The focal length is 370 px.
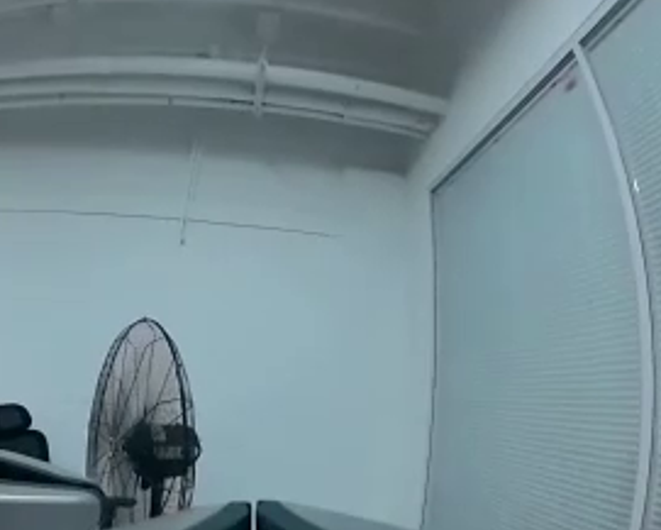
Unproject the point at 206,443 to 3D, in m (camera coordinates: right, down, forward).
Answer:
(-0.633, 0.943, 1.726)

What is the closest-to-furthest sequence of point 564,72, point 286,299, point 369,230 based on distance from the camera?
point 564,72, point 286,299, point 369,230

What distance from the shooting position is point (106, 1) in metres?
1.78

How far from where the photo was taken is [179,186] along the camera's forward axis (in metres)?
2.15

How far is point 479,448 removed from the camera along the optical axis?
141.7cm

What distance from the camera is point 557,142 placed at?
51.58 inches

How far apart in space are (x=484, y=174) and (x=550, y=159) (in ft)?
1.37

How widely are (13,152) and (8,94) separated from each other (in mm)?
515

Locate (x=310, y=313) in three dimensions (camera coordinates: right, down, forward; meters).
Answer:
(-0.107, 0.277, 2.093)

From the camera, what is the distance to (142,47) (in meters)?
2.20

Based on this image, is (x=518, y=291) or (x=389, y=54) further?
(x=389, y=54)

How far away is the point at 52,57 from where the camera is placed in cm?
203.3

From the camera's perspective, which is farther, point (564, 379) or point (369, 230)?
point (369, 230)

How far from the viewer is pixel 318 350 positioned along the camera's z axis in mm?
2031

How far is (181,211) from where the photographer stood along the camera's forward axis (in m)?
2.11

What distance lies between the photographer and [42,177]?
1.94 meters

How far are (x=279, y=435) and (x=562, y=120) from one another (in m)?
1.91

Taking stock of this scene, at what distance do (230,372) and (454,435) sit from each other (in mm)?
1173

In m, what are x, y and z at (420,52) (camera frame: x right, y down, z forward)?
(0.664, -1.472, 2.473)

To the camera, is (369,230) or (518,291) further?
(369,230)

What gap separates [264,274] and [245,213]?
0.41 meters

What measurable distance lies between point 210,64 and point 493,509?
2.39 m

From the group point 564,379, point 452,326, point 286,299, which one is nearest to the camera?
point 564,379
